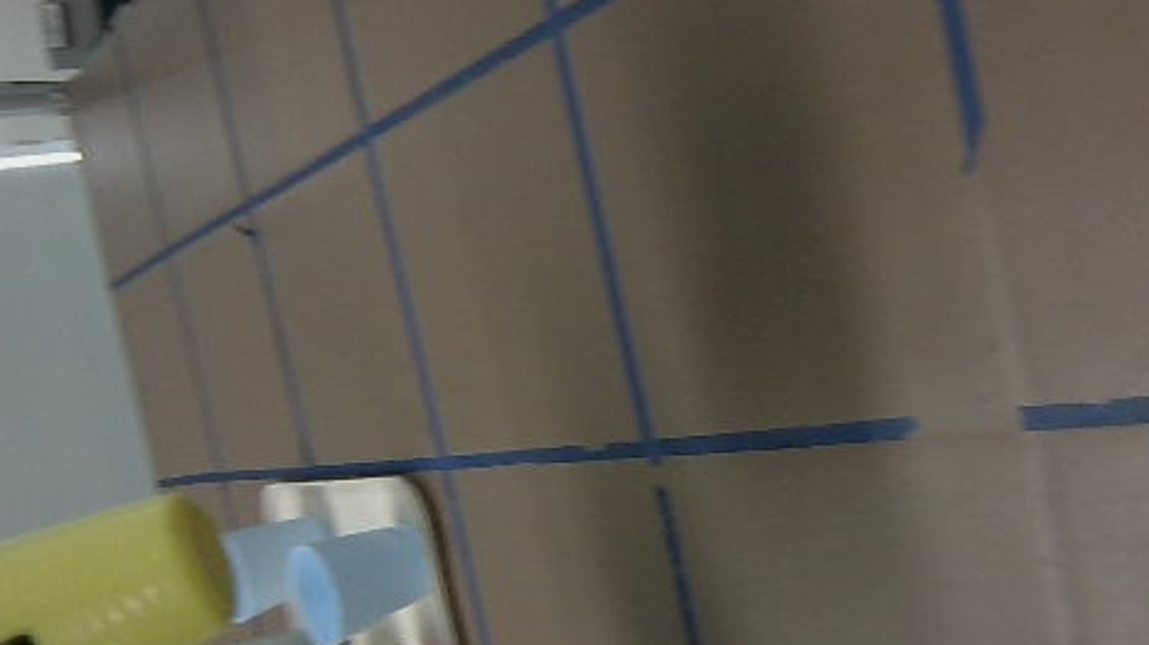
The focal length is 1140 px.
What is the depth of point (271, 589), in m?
0.950
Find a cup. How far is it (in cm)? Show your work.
Location: (350, 582)
Edges: (292, 602), (430, 567)
Size in pixels = √((430 − 292)² + (602 − 567)²) = 142 px
Physical size ≈ 10.7 cm
Depth = focal length × physical size / size in pixels = 1140 × 10.7 / 142 = 85.9 cm
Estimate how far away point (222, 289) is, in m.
1.076
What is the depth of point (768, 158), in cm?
52.4
